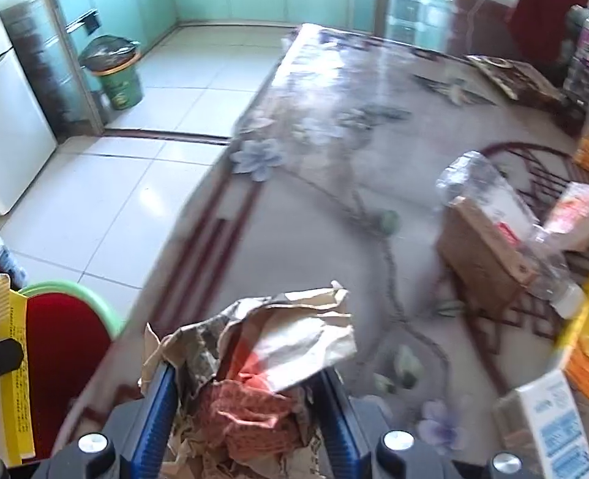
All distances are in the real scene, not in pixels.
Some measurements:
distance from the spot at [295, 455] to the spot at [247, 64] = 222.6 cm
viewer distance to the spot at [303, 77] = 49.7 cm
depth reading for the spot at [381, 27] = 102.3 cm
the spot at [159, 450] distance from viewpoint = 7.7 cm
